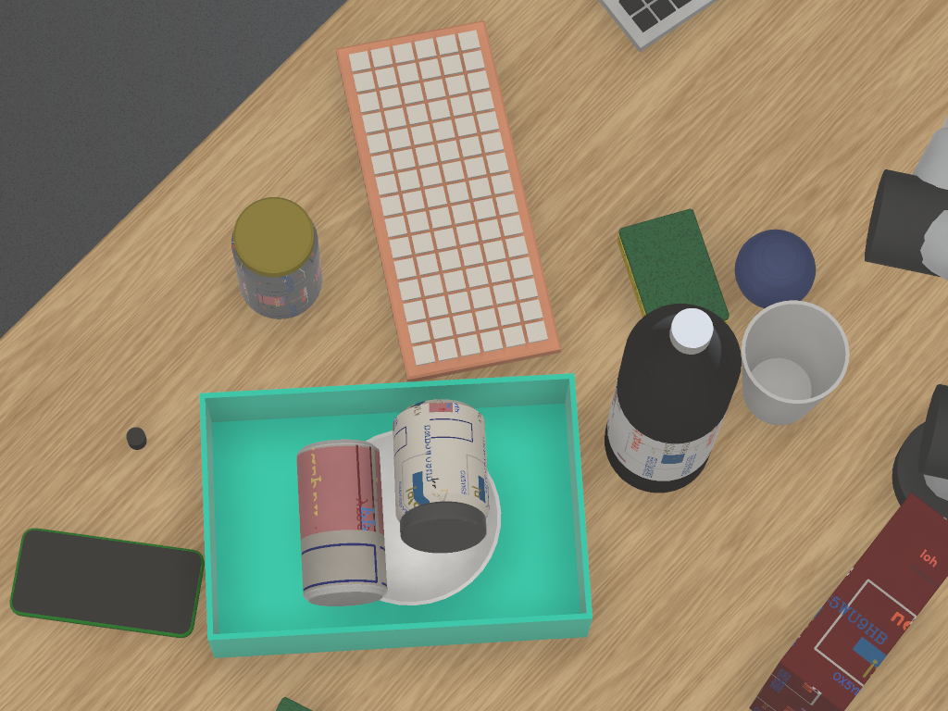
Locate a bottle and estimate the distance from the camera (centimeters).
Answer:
(671,396), 205.0 centimeters

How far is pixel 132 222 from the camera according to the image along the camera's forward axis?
234.6 centimetres

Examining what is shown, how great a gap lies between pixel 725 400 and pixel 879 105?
0.435 meters

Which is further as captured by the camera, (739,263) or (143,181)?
(143,181)

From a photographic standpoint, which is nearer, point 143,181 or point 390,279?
point 390,279

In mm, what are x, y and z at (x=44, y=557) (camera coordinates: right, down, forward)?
(-346, 163, 2253)

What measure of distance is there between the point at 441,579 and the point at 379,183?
34.2cm

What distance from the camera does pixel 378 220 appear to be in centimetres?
233.5

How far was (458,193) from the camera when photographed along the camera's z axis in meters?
2.341

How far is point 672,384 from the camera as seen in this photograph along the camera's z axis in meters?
2.042

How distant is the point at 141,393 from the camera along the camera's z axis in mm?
2303

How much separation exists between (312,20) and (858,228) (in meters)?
1.234

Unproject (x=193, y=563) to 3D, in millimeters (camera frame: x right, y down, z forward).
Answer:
(-226, 168, 2254)

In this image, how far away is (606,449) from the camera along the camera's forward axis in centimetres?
228.5

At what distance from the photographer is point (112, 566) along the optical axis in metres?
2.252

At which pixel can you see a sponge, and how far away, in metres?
(670, 264), 2.314 metres

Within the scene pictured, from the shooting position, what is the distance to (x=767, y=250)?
7.481ft

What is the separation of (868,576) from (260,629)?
1.643 ft

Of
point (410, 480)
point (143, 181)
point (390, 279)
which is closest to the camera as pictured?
point (410, 480)
